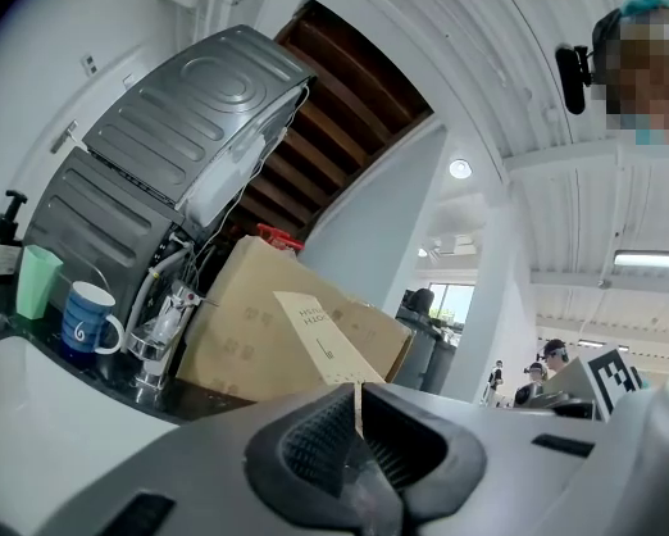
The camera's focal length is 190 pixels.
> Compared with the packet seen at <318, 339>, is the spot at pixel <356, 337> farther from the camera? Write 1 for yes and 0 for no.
1
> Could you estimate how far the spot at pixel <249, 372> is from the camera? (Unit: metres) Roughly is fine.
Roughly 0.34 m from the viewpoint.
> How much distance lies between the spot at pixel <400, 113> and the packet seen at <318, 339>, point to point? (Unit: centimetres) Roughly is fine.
Just about 176 cm.
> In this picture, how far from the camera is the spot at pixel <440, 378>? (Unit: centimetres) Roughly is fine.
Somewhere near 121 cm.
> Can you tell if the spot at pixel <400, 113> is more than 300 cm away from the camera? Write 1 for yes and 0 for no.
0
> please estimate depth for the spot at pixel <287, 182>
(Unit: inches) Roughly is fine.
The depth is 70 in.
